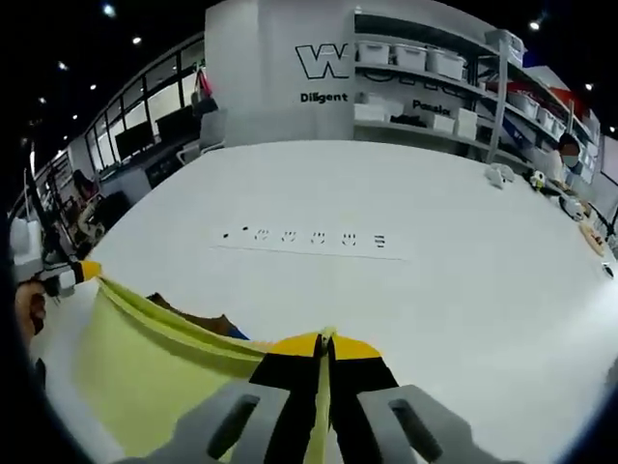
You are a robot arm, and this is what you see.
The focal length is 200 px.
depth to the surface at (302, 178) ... 44.3 centimeters
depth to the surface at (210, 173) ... 53.6 centimeters
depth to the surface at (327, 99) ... 189.8 centimeters
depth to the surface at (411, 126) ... 143.9 centimeters
